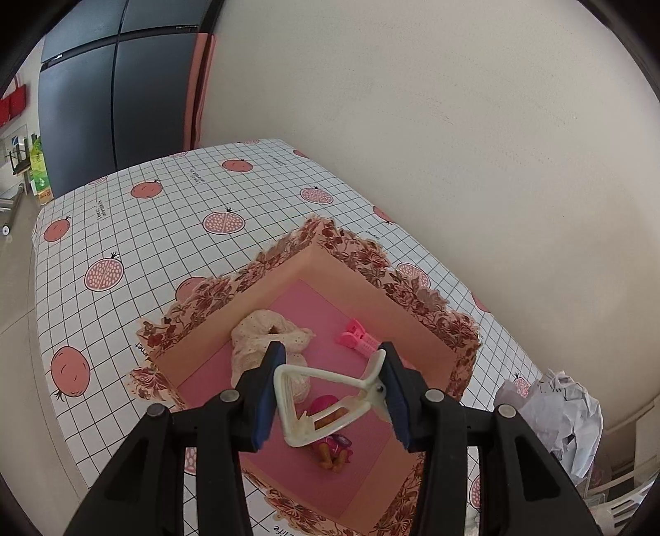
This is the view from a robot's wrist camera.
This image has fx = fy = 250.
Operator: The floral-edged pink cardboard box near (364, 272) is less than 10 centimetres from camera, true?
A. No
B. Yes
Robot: A
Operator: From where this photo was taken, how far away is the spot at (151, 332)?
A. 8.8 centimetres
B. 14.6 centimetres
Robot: B
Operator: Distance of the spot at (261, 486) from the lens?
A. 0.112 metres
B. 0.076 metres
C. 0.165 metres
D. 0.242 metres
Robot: A
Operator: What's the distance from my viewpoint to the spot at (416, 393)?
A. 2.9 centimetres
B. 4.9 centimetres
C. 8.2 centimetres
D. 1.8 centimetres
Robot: C
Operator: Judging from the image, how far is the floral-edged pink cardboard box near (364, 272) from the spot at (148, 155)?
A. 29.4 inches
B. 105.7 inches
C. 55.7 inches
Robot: C
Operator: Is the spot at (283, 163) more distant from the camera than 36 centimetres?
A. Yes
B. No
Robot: A
